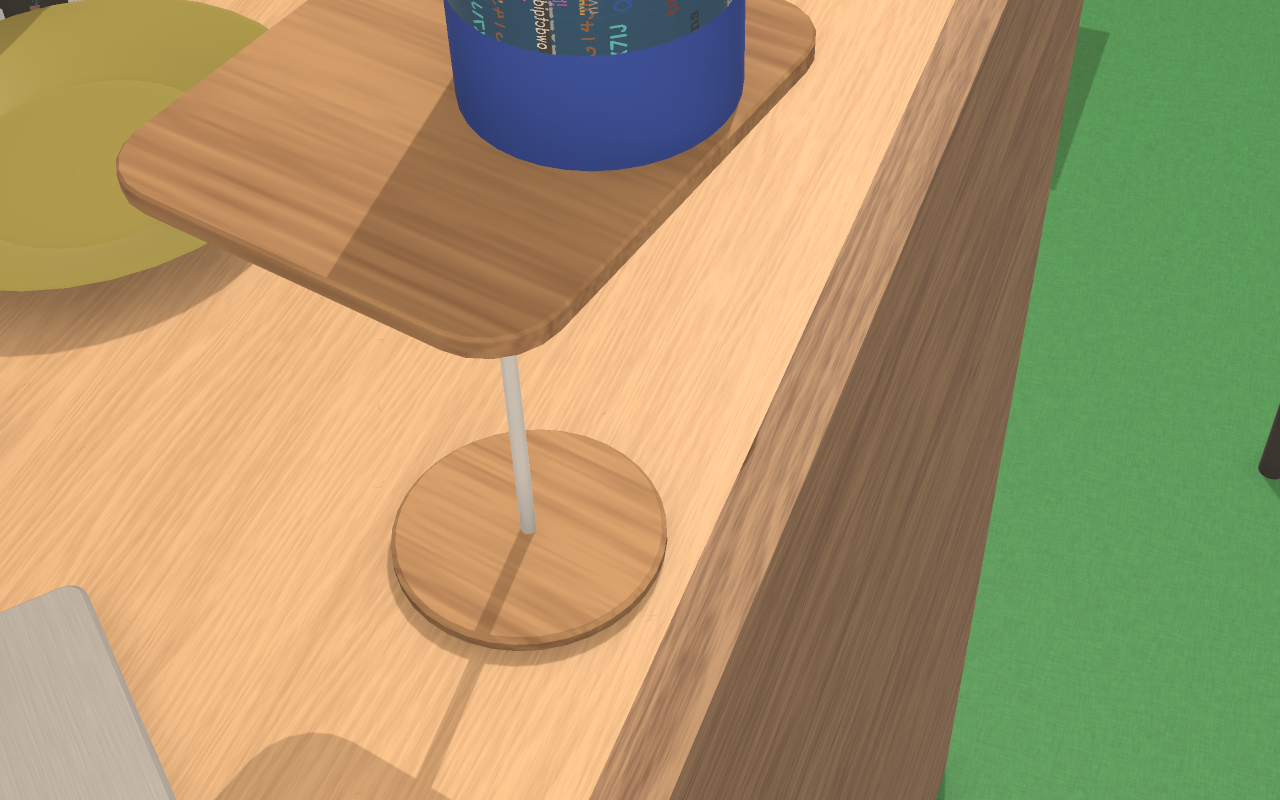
**I'm trying to tell which is farther from the camera, the spot at (1040, 671) or the spot at (160, 230).**
the spot at (1040, 671)

**Need the farther of the spot at (248, 30) and the spot at (532, 63) from the camera.**
the spot at (248, 30)

**what's the real distance the spot at (3, 448) to the spot at (532, 63)
(Unit: meters)**
0.363 m

**I'm checking: the spot at (641, 255) further than 2 m from the camera? Return a boolean.**
false

